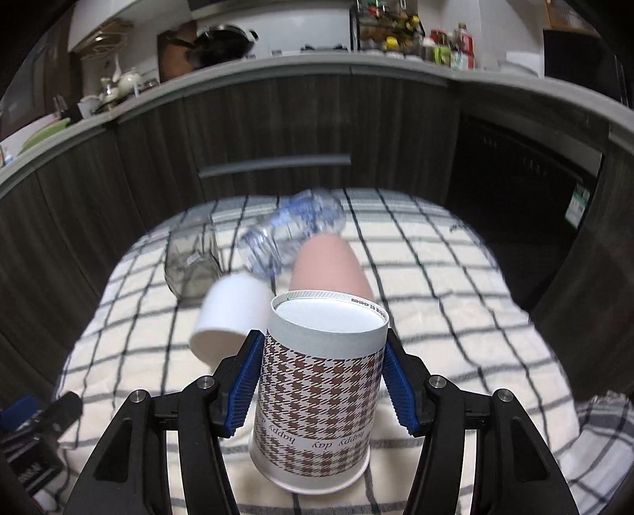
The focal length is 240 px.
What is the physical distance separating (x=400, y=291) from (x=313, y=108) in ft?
2.393

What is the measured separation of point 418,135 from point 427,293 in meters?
0.763

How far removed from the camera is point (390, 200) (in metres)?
0.415

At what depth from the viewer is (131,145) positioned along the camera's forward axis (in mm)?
676

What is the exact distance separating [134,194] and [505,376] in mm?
1302

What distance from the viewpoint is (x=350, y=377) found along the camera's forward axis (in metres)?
0.079

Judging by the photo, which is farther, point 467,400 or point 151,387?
point 151,387

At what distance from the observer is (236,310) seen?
0.162 m

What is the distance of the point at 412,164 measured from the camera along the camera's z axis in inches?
32.62

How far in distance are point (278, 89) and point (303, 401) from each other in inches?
34.16

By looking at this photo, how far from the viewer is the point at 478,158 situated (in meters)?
0.605

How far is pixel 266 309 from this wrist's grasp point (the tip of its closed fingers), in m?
0.066

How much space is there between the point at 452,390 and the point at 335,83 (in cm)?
86.9

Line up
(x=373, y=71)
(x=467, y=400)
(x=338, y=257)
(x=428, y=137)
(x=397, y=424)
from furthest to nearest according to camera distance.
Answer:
(x=428, y=137), (x=373, y=71), (x=338, y=257), (x=397, y=424), (x=467, y=400)

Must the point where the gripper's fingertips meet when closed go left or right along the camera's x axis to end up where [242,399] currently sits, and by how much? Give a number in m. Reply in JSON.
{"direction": "left", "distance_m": 0.028}

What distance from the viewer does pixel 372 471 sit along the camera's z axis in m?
0.124

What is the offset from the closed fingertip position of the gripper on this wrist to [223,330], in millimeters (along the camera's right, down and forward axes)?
(-64, 2, 18)

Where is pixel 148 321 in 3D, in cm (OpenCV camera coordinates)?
(-19.8, 5.7, 22.6)

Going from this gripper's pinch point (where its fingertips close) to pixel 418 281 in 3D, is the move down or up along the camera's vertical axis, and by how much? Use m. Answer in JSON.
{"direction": "up", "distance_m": 0.025}

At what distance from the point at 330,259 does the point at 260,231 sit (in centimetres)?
9.2

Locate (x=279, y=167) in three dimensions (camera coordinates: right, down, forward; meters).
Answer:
(-0.153, -0.384, 0.834)

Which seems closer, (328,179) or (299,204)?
(299,204)

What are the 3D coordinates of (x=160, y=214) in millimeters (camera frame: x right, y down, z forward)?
(-734, -262, 919)

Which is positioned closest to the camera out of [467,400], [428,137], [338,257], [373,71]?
[467,400]

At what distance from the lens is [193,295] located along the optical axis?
0.824 feet

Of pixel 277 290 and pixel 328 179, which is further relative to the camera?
pixel 328 179

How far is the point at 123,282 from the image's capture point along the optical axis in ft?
0.907
